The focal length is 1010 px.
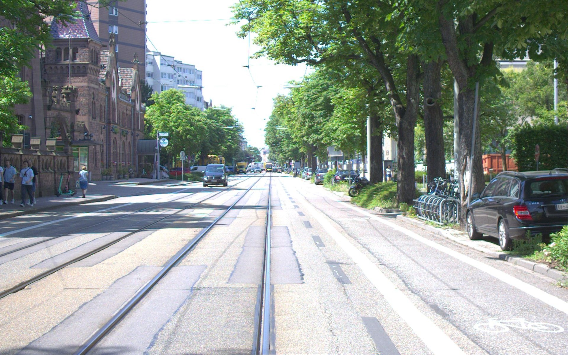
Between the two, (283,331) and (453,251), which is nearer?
(283,331)

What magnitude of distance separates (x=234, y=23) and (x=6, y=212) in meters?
15.9

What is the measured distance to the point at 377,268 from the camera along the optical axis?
15.0 m

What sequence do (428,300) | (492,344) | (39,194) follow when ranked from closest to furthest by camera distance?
(492,344)
(428,300)
(39,194)

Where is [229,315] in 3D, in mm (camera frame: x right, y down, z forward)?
(-528, 1416, 10200)

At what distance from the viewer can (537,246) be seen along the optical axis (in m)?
16.9

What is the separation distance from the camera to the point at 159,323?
962cm

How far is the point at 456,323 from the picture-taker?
396 inches

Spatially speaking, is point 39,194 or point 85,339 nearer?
point 85,339

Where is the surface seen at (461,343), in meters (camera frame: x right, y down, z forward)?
(1.58, 1.48, 8.89)

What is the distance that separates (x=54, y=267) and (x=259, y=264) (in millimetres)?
3072

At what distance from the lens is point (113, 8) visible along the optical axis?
123 feet

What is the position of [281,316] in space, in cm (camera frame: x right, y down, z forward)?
(-1, 144, 1035)

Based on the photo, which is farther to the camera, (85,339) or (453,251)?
(453,251)

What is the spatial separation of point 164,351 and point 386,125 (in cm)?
3970

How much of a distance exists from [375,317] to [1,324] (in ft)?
12.0

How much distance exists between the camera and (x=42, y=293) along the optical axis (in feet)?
39.1

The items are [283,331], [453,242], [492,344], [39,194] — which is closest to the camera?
[492,344]

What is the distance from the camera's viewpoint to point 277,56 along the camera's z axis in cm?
3979

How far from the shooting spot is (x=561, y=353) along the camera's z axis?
8.30 metres

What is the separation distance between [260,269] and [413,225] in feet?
41.0

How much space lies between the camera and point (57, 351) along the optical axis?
821 centimetres

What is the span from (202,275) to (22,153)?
104 feet
